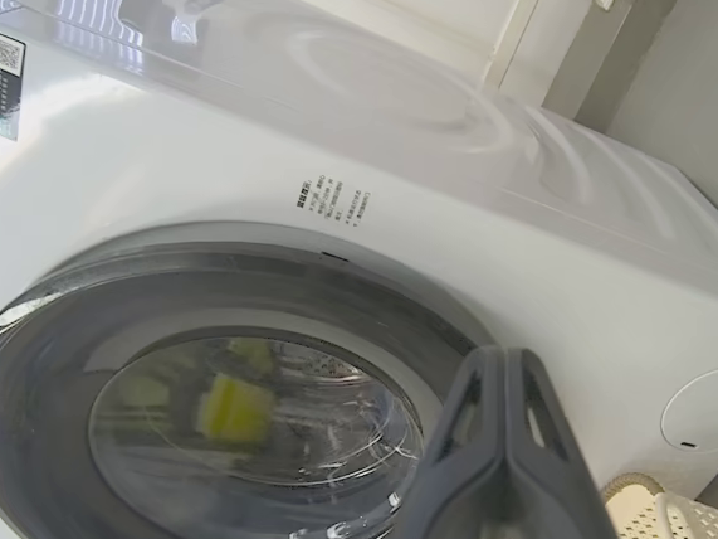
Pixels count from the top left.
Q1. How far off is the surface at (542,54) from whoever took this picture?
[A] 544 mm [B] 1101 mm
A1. [B] 1101 mm

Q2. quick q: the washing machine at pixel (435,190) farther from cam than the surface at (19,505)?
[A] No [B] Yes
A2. [A] No

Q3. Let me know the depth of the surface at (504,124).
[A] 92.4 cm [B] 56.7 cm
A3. [B] 56.7 cm

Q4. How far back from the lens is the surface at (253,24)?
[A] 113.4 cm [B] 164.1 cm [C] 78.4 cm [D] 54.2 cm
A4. [D] 54.2 cm

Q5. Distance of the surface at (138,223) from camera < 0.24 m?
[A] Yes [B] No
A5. [B] No

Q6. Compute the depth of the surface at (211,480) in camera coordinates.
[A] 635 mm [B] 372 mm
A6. [A] 635 mm

